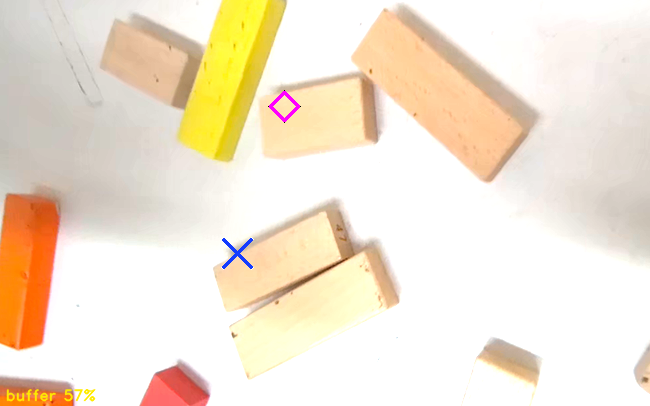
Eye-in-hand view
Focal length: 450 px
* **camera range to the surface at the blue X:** 277 mm
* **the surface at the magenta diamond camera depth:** 251 mm
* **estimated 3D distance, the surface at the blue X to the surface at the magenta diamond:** 84 mm
